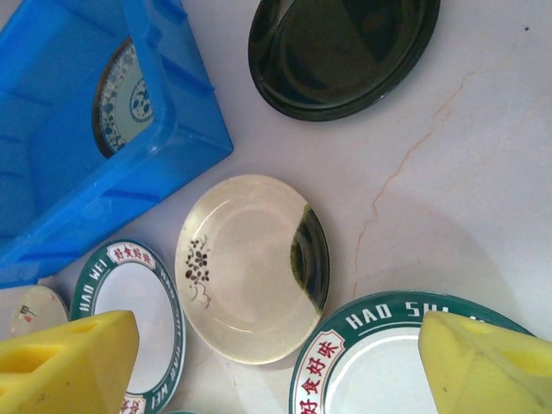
### How much should the hand move up or down, in its own frame, to line up with the teal-patterned plate located at (124, 99)? No need to be exact.
8 mm up

### How far does the hand have to reach forward to get level with the teal-patterned plate located at (124, 99)?
(1) 331 mm
(2) 176 mm
(3) 94 mm
(4) 50 mm
1

### If the gripper were to line up with the cream plate located at (246, 268), would it shift left or right?
(1) left
(2) right
1

### please estimate depth for the cream plate located at (246, 268)
(1) 195 mm
(2) 649 mm
(3) 291 mm
(4) 435 mm
3

### Relative to the TCP, is the teal-patterned plate located at (124, 99) off to the right?
(1) Yes
(2) No
2

